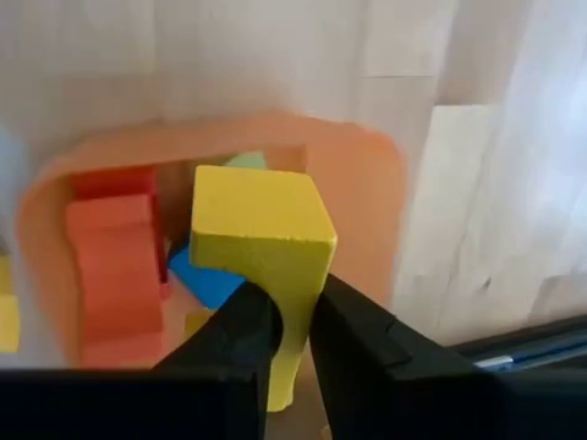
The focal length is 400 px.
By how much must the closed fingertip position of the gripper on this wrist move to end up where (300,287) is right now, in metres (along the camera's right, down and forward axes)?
(0.001, -0.004, -0.023)

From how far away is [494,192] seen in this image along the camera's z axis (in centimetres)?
26.6

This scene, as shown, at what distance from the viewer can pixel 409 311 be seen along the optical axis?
0.29 meters

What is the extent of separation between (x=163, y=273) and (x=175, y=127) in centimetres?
6.6

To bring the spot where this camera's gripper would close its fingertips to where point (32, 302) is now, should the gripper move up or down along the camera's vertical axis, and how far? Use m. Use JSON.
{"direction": "down", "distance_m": 0.022}

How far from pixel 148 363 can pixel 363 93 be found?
6.23 inches

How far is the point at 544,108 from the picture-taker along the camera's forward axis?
0.25 meters

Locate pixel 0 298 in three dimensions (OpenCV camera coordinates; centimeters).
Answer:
(-12.0, 3.2, 15.1)

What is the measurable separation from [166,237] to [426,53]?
0.519ft

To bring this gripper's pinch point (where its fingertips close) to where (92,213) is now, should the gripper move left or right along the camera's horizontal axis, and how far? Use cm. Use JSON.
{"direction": "left", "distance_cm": 7.4}

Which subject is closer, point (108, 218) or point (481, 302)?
point (108, 218)

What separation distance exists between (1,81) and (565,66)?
0.29 meters

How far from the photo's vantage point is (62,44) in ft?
0.48

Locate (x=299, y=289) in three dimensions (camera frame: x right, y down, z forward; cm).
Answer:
(0.1, 1.5, 8.7)

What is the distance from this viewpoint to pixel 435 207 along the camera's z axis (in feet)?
0.83

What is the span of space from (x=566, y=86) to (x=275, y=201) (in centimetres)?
23.7

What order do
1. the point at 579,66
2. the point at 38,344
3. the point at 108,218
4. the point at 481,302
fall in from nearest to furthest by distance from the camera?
the point at 108,218 → the point at 38,344 → the point at 579,66 → the point at 481,302

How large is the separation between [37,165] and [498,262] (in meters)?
0.30

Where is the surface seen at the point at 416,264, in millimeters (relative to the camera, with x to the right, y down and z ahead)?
(81, 30, 272)

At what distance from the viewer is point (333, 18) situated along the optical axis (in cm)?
17.9

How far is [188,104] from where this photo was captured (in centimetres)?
17.2

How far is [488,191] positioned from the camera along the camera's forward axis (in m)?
0.26

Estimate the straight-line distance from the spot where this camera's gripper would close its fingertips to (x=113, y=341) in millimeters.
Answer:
78

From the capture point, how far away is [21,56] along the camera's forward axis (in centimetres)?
14.1

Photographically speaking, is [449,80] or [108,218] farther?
[449,80]

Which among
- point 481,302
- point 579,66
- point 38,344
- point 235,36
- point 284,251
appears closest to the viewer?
point 284,251

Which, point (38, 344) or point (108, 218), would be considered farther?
point (38, 344)
